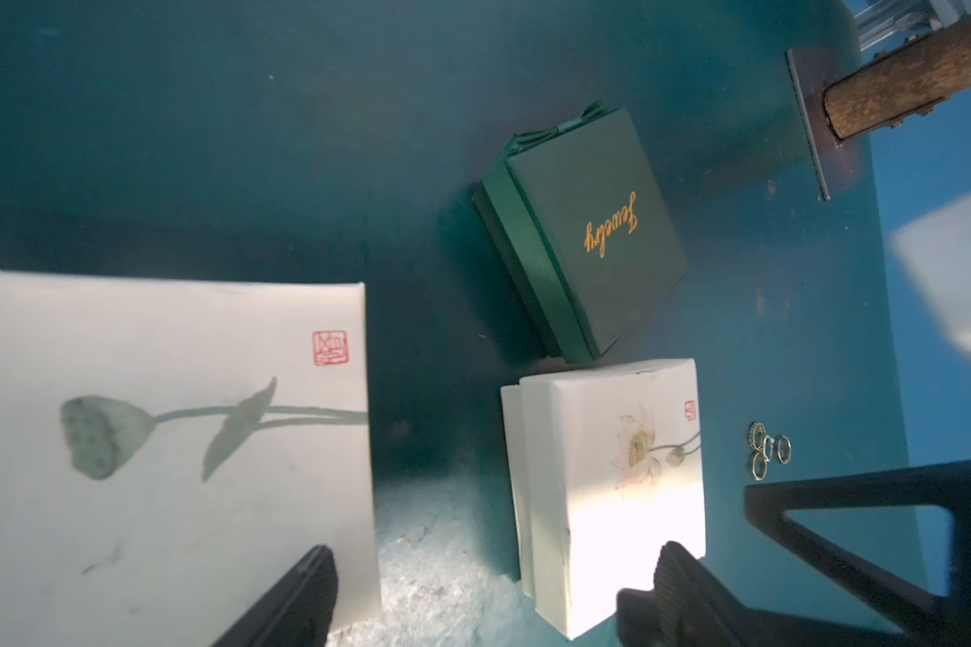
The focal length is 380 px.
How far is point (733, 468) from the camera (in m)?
0.260
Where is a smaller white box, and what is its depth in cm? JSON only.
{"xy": [603, 429], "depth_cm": 14.1}
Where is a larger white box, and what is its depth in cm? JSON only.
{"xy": [163, 446], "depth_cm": 8.4}
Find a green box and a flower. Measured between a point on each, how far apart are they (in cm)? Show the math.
Green box: at (568, 197), depth ~ 15.5 cm
Flower: at (641, 470), depth ~ 14.9 cm
Difference across the image ~ 10.5 cm
Depth difference = 15.5 - 14.9 = 0.6 cm
Distance = sqrt(difference across the image**2 + depth difference**2) = sqrt(10.5**2 + 0.6**2) = 10.5 cm
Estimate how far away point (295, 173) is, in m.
0.135
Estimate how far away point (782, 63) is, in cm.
36.0
